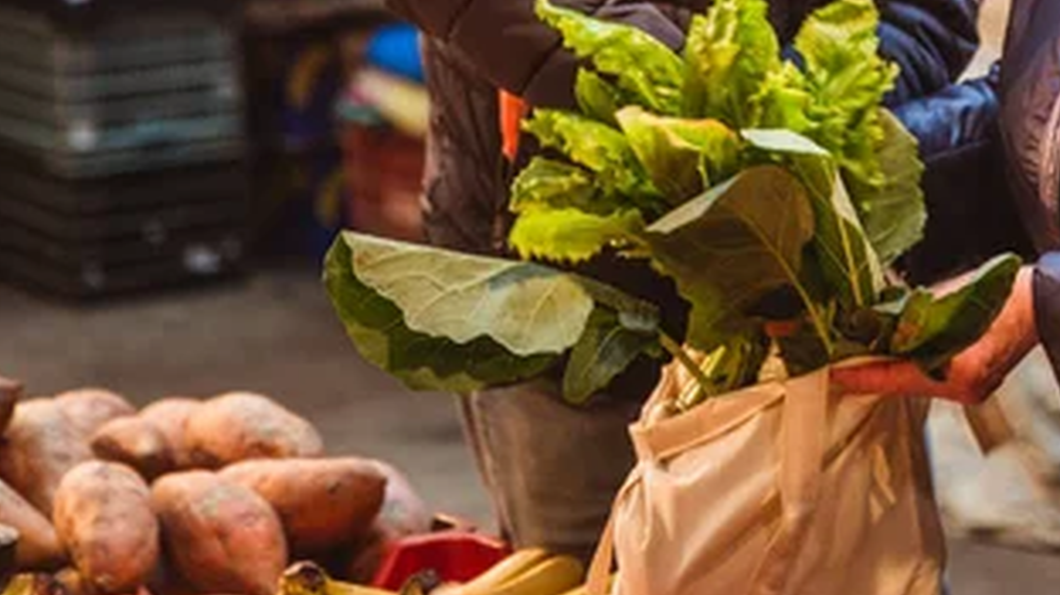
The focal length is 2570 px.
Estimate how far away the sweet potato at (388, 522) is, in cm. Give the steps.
Endpoints: (385, 461), (366, 581)
Actual size ≈ 14.9 cm
Apparent size = √((385 - 366)² + (581 - 461)²) = 121 px
Depth = focal length · actual size / apparent size = 2570 · 14.9 / 121 = 316.5 cm
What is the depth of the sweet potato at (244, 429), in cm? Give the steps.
Endpoints: (183, 446), (318, 431)
Actual size ≈ 17.5 cm
Apparent size = √((318 - 183)² + (446 - 431)²) = 136 px
Depth = focal length · actual size / apparent size = 2570 · 17.5 / 136 = 330.7 cm
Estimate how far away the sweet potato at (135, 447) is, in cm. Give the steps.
Endpoints: (94, 432), (179, 468)
Actual size ≈ 11.7 cm
Apparent size = √((179 - 94)² + (468 - 432)²) = 92 px
Depth = focal length · actual size / apparent size = 2570 · 11.7 / 92 = 326.8 cm
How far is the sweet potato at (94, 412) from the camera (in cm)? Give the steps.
Endpoints: (74, 428), (123, 395)
Actual size ≈ 7.9 cm
Apparent size = √((123 - 74)² + (428 - 395)²) = 59 px
Depth = focal length · actual size / apparent size = 2570 · 7.9 / 59 = 344.1 cm
